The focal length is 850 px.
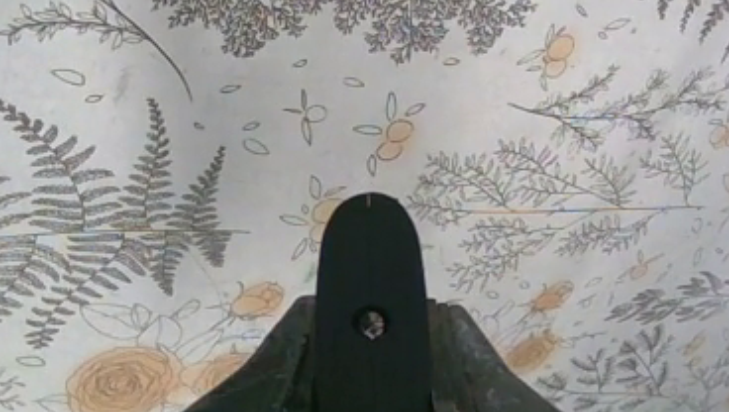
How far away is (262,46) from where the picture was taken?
0.241 meters

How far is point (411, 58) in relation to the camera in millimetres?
263

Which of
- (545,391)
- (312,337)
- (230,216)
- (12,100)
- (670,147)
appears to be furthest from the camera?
(545,391)

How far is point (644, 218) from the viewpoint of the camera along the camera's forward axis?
0.365 m

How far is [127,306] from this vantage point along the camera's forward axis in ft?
0.937

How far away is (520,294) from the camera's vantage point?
0.367 metres

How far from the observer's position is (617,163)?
334 mm

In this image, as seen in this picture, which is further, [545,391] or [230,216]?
[545,391]

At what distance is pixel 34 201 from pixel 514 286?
0.198 meters

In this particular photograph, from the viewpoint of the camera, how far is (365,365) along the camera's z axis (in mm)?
107

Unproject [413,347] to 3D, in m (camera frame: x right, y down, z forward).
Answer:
(0.006, 0.018, 0.108)

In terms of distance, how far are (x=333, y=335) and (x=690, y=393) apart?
451 millimetres

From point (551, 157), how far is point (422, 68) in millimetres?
76

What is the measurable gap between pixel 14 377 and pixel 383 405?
0.220 m

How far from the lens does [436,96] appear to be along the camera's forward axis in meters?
0.276

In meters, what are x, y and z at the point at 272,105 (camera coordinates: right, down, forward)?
(-0.027, -0.030, 0.255)

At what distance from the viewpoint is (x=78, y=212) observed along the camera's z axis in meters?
0.254

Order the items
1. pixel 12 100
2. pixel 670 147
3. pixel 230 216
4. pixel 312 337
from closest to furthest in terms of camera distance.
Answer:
pixel 312 337 → pixel 12 100 → pixel 230 216 → pixel 670 147

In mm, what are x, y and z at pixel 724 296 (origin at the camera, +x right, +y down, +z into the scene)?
(189, 47, 439)

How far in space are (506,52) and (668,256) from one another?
0.169 metres

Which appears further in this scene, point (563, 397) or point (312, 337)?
point (563, 397)

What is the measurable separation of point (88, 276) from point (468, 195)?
13.5 centimetres
